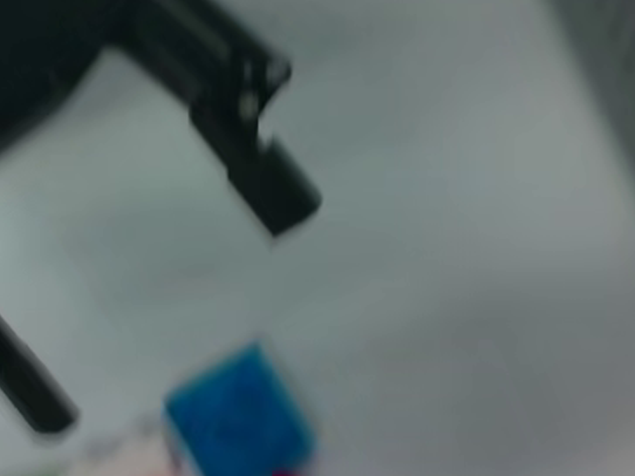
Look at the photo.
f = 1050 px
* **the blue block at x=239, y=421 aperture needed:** 3.2cm.
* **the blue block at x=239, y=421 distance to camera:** 29.0cm.
